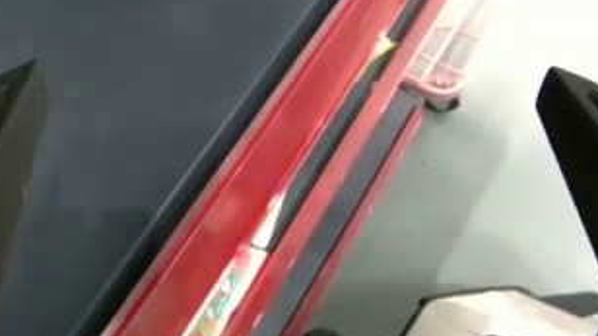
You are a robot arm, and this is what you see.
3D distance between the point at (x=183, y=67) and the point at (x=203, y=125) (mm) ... 31
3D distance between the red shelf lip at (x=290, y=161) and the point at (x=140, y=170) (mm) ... 71
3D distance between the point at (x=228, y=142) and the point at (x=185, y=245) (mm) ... 47
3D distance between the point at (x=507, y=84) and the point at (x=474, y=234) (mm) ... 364
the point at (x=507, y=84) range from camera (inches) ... 55
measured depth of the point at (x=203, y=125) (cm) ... 27
